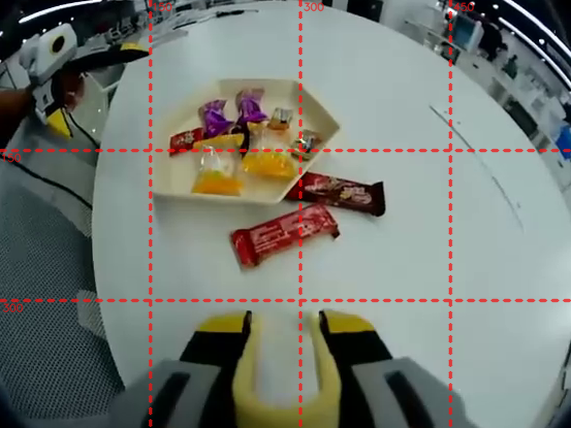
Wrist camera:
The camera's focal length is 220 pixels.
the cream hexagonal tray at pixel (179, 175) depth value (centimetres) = 21.0
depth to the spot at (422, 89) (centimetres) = 35.0
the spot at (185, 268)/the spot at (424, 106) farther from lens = spot at (424, 106)
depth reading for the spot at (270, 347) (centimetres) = 14.4
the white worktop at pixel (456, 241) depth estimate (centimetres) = 18.6
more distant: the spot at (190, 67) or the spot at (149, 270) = spot at (190, 67)
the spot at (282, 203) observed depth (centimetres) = 20.2
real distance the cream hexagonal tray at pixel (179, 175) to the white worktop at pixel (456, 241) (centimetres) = 31.5
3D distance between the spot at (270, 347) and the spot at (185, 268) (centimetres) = 9.7
